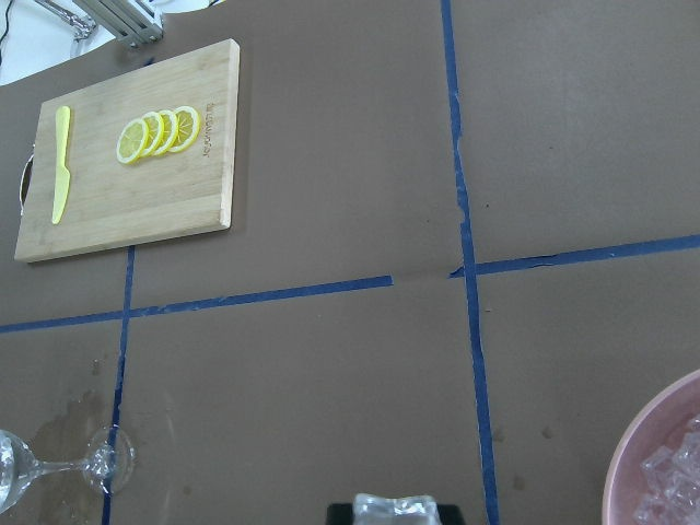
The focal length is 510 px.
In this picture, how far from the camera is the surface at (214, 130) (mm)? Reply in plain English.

It's roughly 584 millimeters from the lens.

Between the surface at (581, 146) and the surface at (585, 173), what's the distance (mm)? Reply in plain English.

That's roughly 26 millimeters.

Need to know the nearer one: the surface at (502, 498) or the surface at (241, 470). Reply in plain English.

The surface at (502, 498) is the nearer one.

